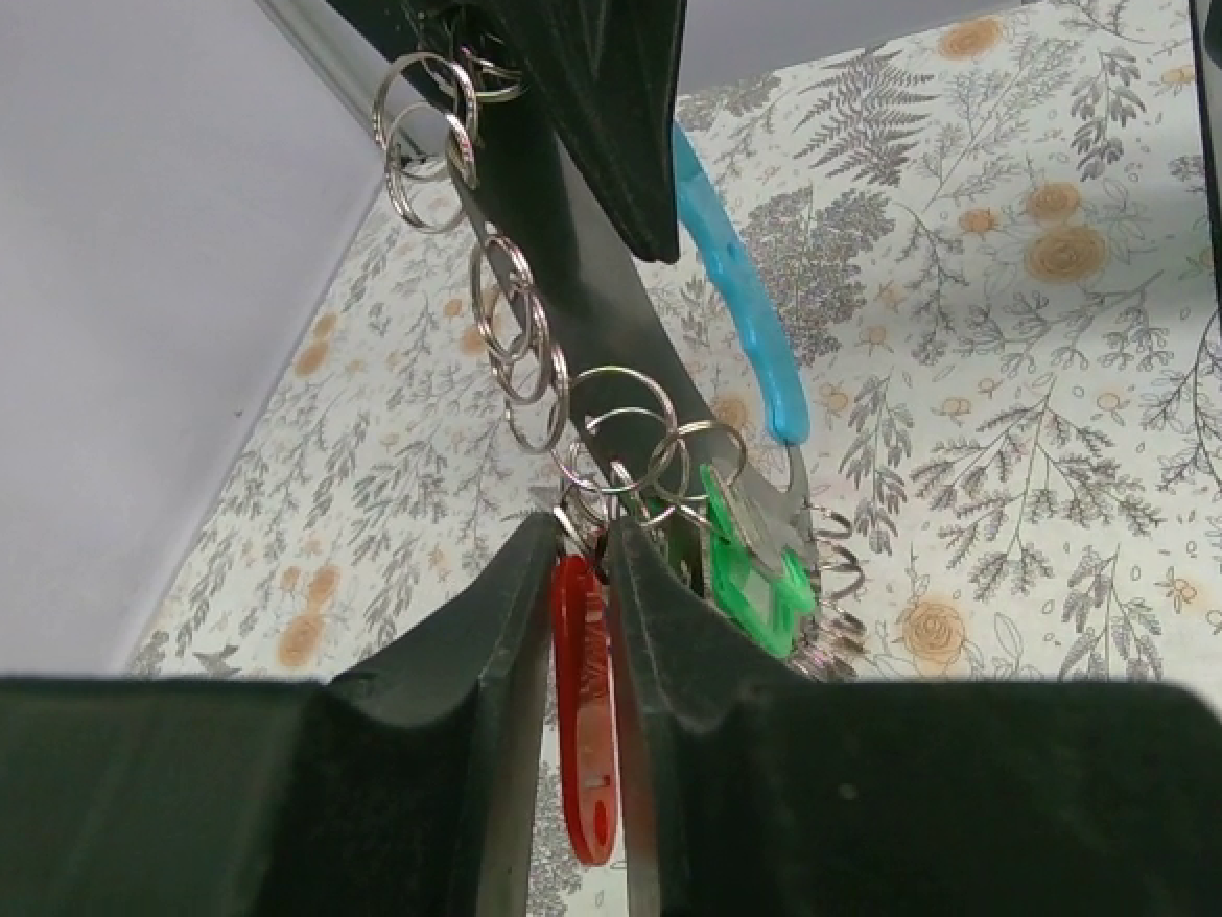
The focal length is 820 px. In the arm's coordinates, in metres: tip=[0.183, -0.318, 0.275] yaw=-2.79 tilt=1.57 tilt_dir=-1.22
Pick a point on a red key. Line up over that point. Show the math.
Red key: at (577, 588)
Spot straight below the gripper: (577, 527)
Error right in the picture ≈ 0.006 m
Error up in the picture ≈ -0.017 m
Picture right, in the arm's axes = (cos(yaw), sin(yaw)) = (cos(-2.79), sin(-2.79)) = (-0.939, -0.344)
Picture up, in the arm's axes = (-sin(yaw), cos(yaw)) = (0.344, -0.939)
Move = error right · picture right + error up · picture up = 0.006 · (-0.939, -0.344) + (-0.017) · (0.344, -0.939) = (-0.011, 0.014) m
Target = tip + move = (0.183, -0.318) + (-0.011, 0.014) = (0.172, -0.304) m
Length of the move = √((-0.011)² + 0.014²) = 0.018 m
Lined up before moving (within 0.02 m)? 0.018 < 0.02, so yes
